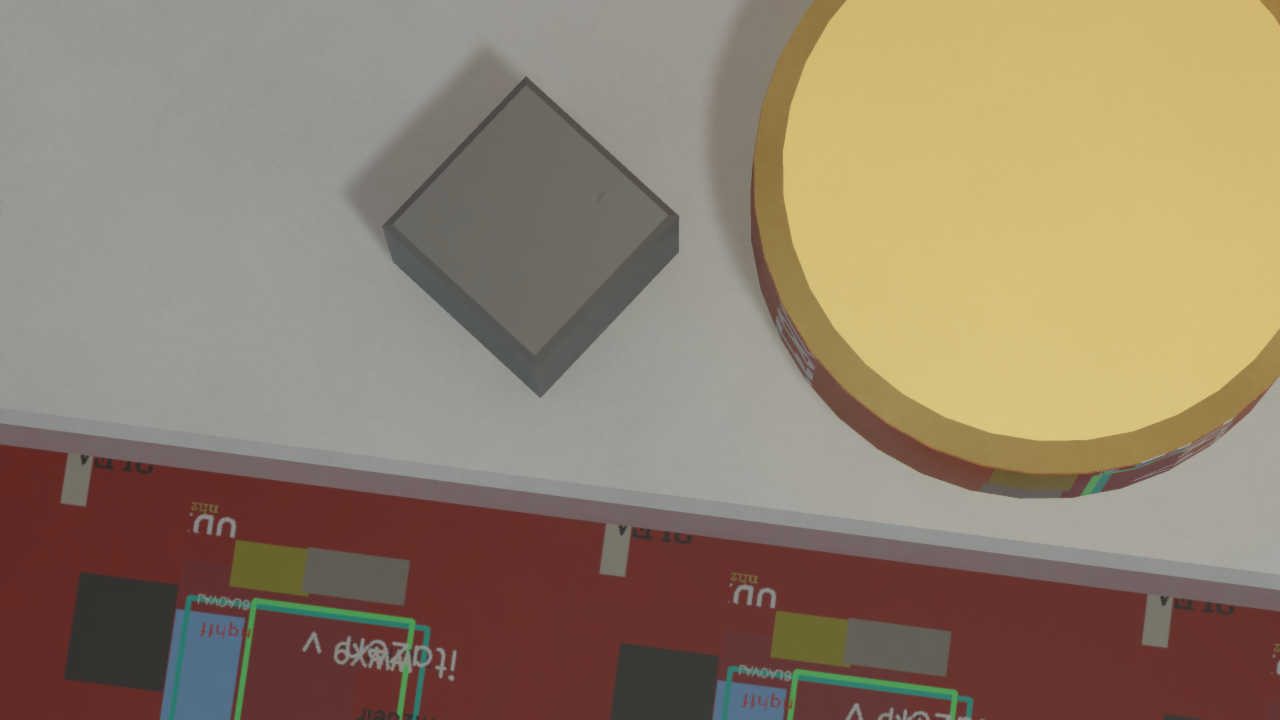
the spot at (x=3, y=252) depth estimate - 27.8 in
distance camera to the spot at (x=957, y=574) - 53.4 in
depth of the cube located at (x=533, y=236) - 26.6 in
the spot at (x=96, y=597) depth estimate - 53.4 in
